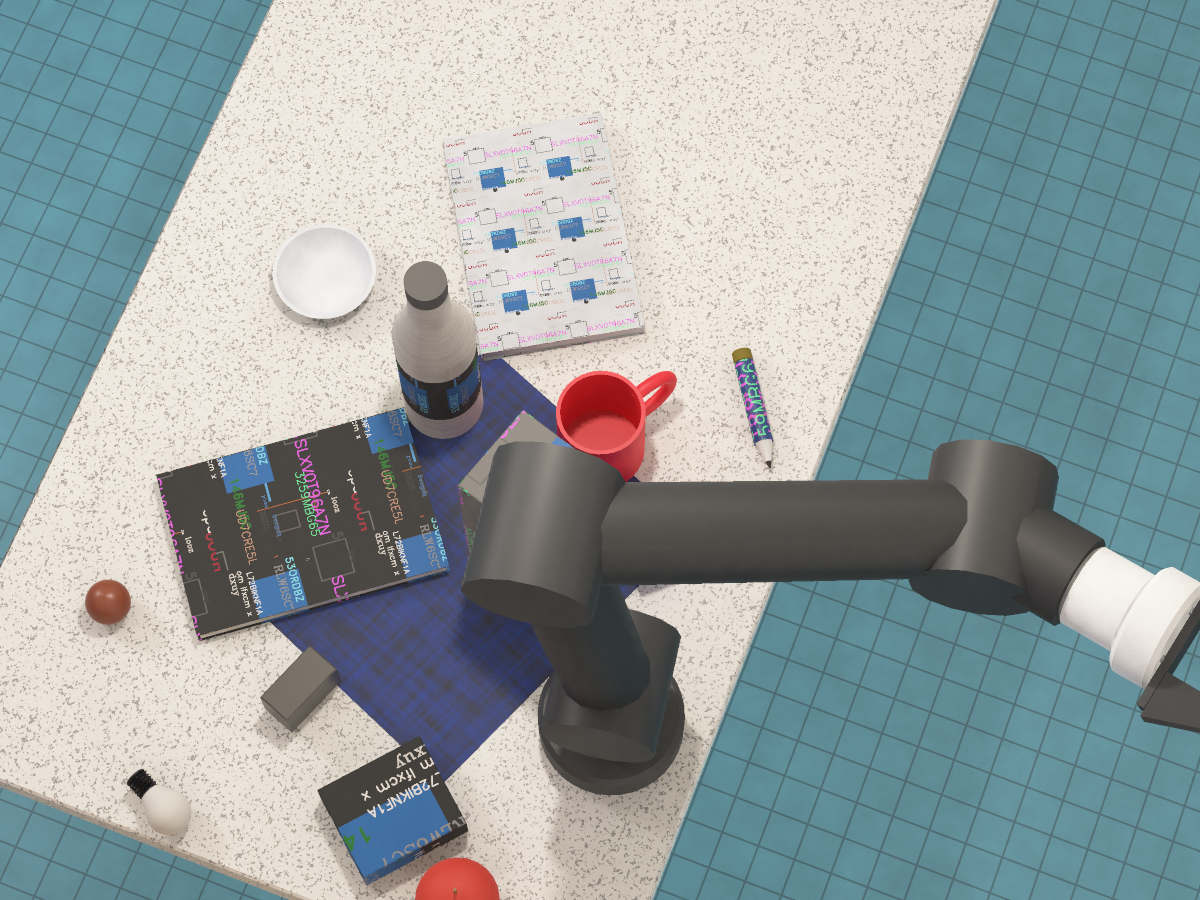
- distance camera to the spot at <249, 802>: 2.1 metres
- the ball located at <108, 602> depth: 2.1 metres
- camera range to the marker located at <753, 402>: 2.2 metres
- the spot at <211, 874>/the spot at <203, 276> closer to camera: the spot at <203, 276>
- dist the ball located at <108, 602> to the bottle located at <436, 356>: 0.3 metres
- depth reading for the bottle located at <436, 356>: 2.1 metres
